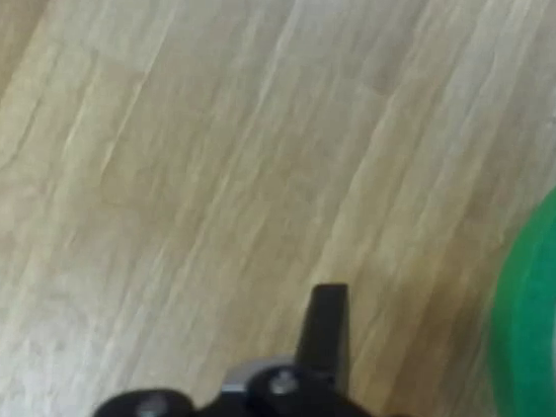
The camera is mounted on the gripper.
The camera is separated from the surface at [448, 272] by 7 inches.
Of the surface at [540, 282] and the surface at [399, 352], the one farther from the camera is the surface at [399, 352].
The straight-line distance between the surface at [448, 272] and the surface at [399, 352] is 1 inch.
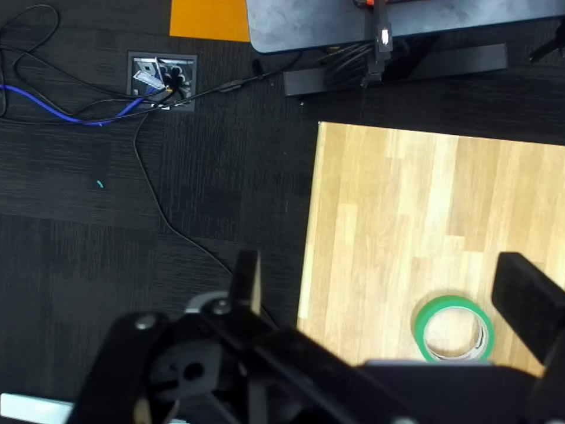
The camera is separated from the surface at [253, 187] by 54 inches.
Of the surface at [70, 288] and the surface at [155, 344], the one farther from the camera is the surface at [70, 288].
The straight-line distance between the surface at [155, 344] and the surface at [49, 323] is 65 inches.
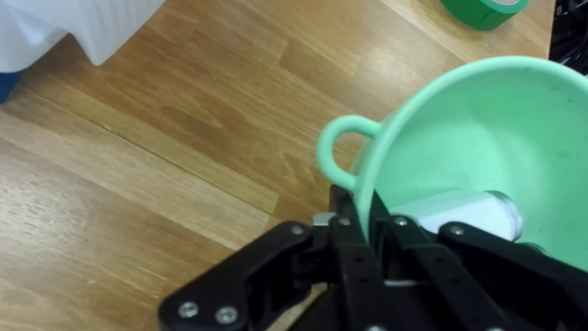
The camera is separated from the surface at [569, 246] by 8 inches.
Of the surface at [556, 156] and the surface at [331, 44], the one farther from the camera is the surface at [331, 44].
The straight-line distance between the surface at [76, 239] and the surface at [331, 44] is 8 inches.
